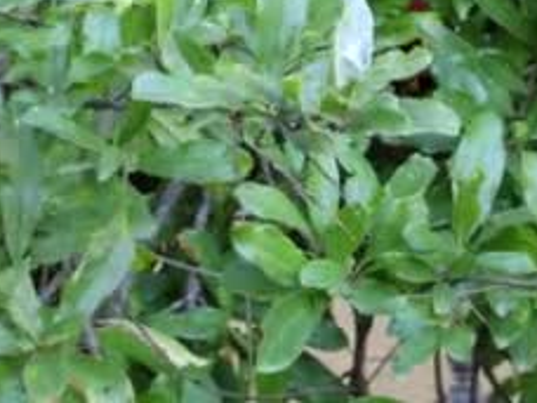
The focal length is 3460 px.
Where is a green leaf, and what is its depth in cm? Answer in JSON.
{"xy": [20, 185], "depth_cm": 151.9}
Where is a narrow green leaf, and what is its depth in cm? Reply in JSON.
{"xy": [281, 3], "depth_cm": 151.5}
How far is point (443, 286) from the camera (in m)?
1.613
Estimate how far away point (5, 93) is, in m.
1.537
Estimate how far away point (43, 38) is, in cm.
149.3
